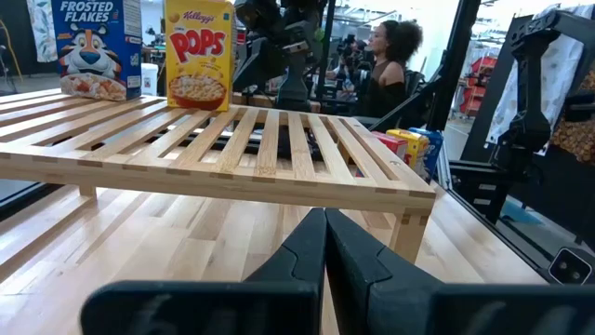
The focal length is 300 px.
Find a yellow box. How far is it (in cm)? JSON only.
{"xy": [199, 21], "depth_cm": 32.5}
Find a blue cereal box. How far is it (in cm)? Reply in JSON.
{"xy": [98, 29], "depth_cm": 32.5}
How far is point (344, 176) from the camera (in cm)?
21.0
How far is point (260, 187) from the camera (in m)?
0.195
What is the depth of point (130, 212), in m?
0.444
